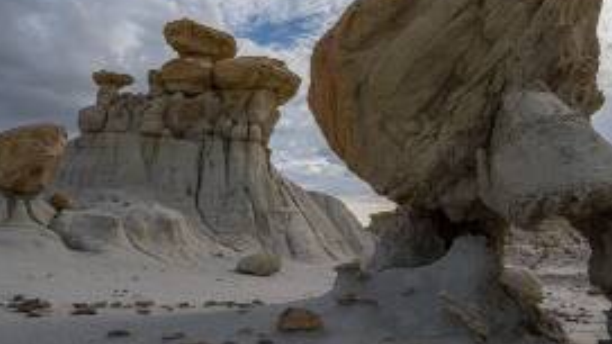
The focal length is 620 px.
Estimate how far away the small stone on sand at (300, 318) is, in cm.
495.9
